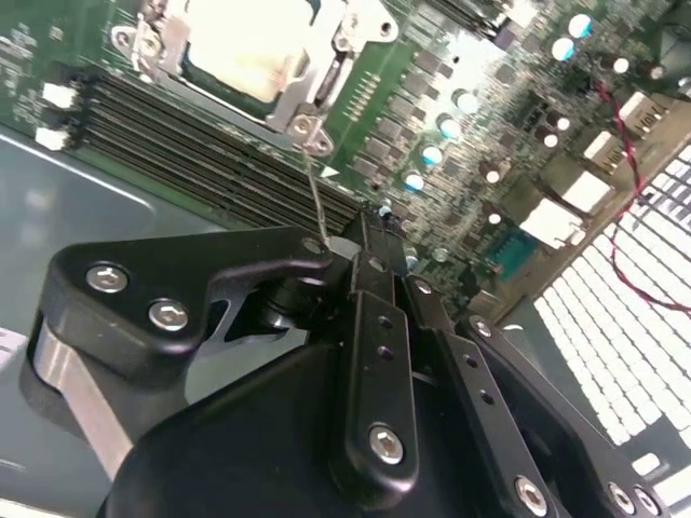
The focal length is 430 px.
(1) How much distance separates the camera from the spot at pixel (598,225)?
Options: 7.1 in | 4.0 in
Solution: 7.1 in
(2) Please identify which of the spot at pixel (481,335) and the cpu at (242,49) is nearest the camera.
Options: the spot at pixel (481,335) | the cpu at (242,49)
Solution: the spot at pixel (481,335)
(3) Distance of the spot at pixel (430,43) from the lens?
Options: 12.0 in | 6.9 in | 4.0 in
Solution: 6.9 in
